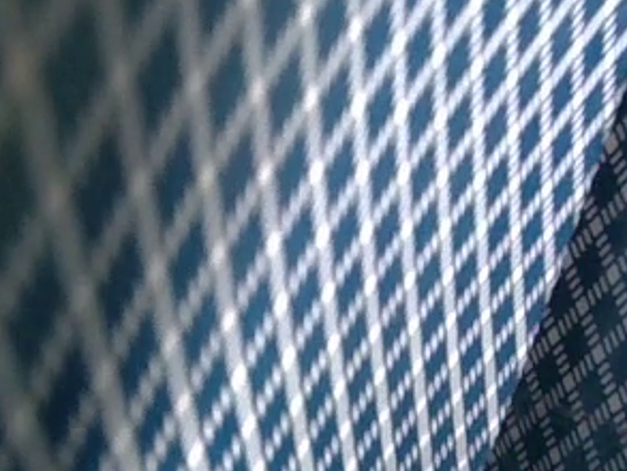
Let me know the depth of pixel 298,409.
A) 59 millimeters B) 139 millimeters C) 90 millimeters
A
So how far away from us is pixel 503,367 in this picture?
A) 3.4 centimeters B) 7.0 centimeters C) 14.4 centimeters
B
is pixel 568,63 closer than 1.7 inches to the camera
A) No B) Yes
A
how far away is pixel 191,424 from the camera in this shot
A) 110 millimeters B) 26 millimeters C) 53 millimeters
C
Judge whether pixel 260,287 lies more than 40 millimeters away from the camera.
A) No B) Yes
B
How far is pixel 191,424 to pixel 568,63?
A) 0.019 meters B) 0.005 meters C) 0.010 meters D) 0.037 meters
D
